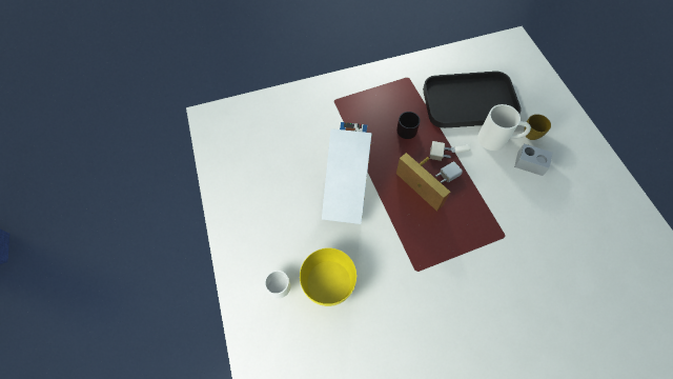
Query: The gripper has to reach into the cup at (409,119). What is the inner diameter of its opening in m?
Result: About 0.048 m
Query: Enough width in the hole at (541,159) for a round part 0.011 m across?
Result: Yes
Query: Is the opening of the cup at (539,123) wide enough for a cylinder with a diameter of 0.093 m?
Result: No
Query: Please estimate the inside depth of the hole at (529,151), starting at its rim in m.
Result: About 0.024 m
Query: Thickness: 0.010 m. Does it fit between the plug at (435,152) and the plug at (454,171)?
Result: Yes
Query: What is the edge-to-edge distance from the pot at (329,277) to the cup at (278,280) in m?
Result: About 0.024 m
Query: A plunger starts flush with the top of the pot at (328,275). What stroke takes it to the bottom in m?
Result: About 0.053 m
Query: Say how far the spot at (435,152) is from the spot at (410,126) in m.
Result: About 0.102 m
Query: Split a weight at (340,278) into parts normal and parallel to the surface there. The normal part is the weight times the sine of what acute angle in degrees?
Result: About 90 deg
